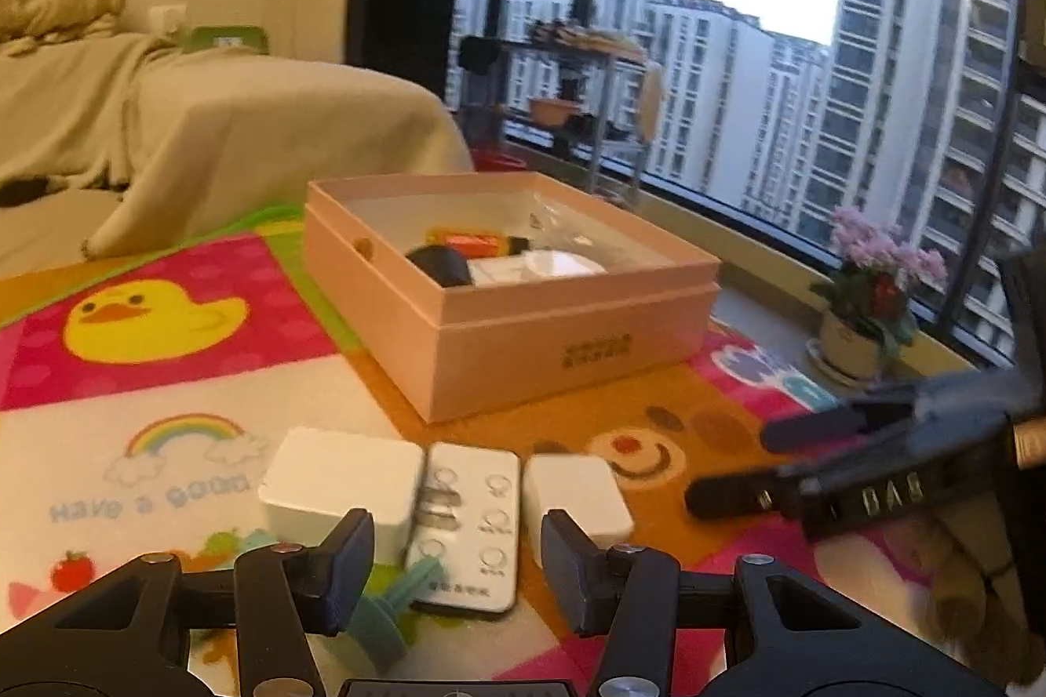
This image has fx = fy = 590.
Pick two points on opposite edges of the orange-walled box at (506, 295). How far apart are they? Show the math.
Real size ≈ 23.7 cm
Endpoints: (330, 299), (716, 292)
Apparent size = √((716 − 330)² + (299 − 292)²) = 386 px
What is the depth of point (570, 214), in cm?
44.4
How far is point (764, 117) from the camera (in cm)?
219.3
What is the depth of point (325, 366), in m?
0.31
